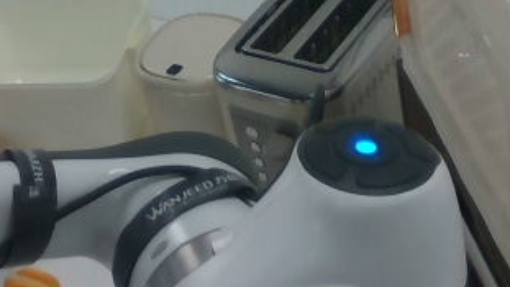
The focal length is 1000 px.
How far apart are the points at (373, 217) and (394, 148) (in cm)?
4.2
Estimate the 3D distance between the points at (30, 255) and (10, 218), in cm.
3.3
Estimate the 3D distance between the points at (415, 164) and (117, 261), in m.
0.177
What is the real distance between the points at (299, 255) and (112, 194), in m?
0.126
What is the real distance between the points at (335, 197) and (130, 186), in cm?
13.3
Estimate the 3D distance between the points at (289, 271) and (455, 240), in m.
0.089
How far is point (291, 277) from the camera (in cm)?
47.9
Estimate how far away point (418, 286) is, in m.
0.494
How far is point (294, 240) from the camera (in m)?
0.482
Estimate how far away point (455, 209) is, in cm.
50.1
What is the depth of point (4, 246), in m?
0.542
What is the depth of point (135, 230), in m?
0.543
